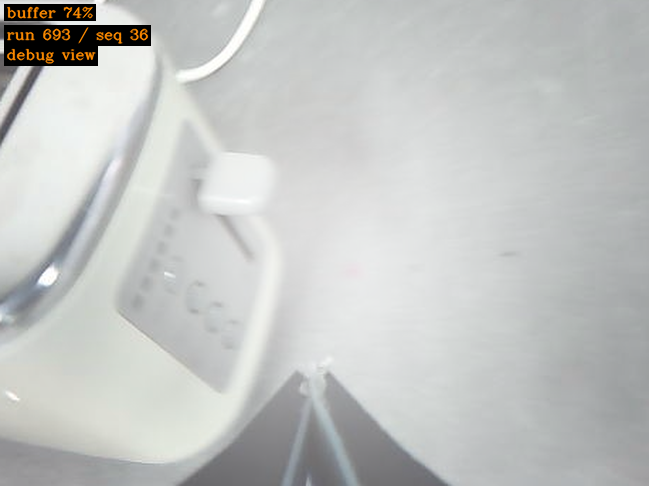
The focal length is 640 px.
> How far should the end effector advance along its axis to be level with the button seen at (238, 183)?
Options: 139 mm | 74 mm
139 mm
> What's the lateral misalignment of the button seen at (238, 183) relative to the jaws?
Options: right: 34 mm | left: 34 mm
left: 34 mm
